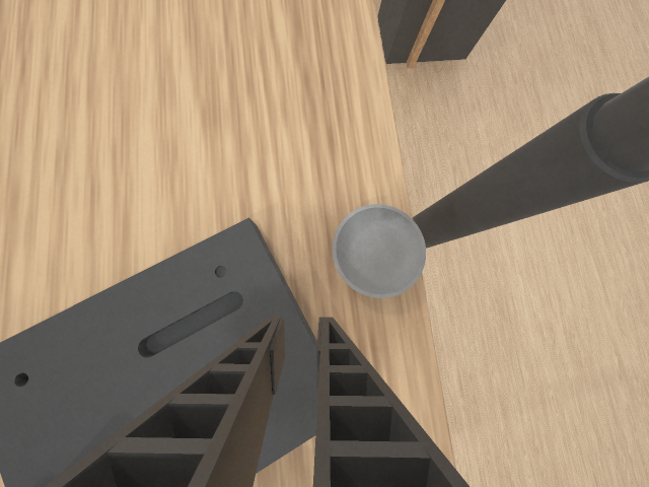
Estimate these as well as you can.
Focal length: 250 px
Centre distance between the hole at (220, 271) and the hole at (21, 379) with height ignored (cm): 14.4
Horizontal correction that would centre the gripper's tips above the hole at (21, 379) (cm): 19.3
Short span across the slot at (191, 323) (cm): 1.4
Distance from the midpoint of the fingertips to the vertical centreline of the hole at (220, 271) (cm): 7.0
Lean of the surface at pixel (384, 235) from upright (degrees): 90
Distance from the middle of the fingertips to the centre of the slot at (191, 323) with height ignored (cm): 8.1
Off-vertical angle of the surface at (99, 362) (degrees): 90
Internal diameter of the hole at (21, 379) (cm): 0.9
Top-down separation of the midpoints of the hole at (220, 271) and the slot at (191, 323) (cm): 4.1
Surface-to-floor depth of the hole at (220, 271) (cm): 0.3
